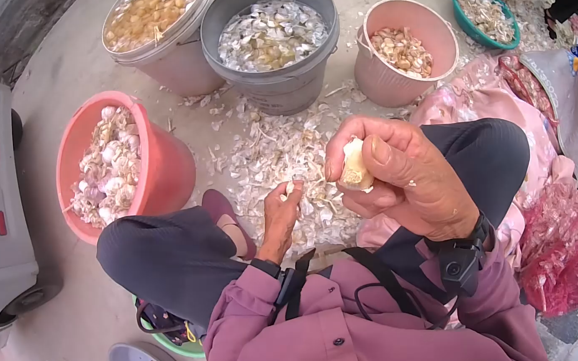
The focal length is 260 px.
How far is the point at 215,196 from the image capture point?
74.3cm

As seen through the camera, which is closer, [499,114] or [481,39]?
[499,114]

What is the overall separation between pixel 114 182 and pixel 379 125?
53.5cm

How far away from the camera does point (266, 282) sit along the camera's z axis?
36.0 cm

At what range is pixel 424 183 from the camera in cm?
14.5

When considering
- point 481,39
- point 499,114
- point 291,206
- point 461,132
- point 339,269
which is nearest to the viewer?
point 461,132

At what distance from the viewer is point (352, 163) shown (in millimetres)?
149

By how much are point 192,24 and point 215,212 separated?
502 millimetres

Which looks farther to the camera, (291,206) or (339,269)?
(291,206)

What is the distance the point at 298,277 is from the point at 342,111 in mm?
511

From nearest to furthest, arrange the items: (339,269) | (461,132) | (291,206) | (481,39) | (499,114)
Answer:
(461,132) < (339,269) < (291,206) < (499,114) < (481,39)

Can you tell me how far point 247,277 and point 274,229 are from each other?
0.295 ft

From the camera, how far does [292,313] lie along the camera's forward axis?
36.3 centimetres

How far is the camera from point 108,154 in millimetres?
514

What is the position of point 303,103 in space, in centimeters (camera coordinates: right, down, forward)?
(3.9, -22.0, 70.9)

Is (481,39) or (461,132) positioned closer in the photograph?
(461,132)

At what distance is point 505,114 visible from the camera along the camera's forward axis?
0.557m

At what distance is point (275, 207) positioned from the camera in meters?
0.432

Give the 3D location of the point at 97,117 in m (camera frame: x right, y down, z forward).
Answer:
(-0.481, -0.159, 0.499)

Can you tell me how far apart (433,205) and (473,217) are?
6.4cm

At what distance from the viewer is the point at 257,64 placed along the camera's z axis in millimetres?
537

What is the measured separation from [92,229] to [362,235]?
0.710 meters

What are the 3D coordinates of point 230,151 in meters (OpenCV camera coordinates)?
(-0.174, -0.088, 0.757)
